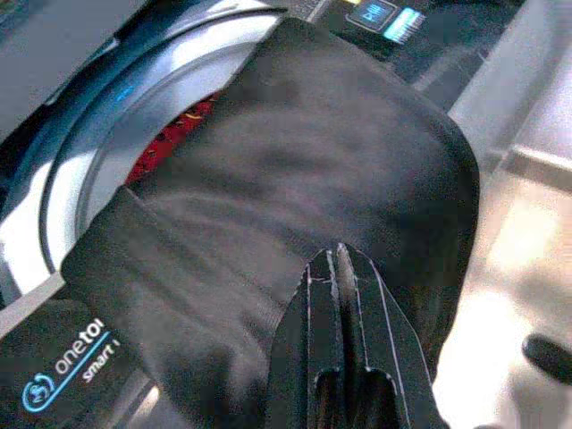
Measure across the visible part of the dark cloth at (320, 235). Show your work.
Real size ≈ 13.4 cm
Opposite edges: (168, 393), (441, 112)
Size in pixels = √((441 − 168)² + (393 − 112)²) = 392 px
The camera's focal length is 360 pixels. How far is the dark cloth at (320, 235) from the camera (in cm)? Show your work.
Depth = focal length × real size ÷ size in pixels = 360 × 13.4 ÷ 392 = 12.3 cm
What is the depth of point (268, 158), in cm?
13.6
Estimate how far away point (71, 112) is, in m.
0.32
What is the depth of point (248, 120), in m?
0.14
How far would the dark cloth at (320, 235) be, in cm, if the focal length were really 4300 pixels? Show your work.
Depth = focal length × real size ÷ size in pixels = 4300 × 13.4 ÷ 392 = 147.0 cm
